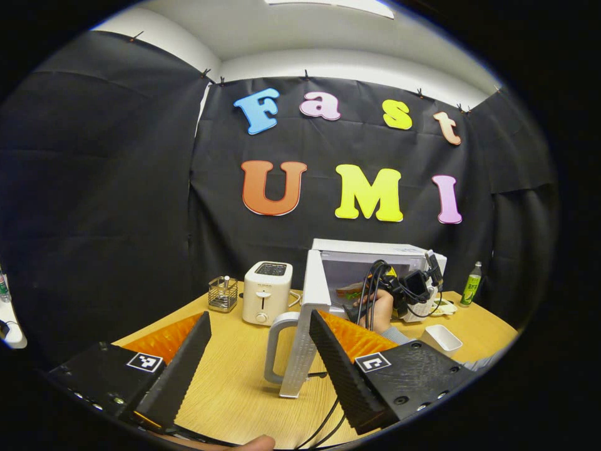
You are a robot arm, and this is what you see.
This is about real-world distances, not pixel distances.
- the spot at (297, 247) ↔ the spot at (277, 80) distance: 43.7in
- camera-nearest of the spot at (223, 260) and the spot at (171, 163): the spot at (171, 163)
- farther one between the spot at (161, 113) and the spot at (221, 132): the spot at (221, 132)
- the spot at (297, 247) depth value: 35.3in
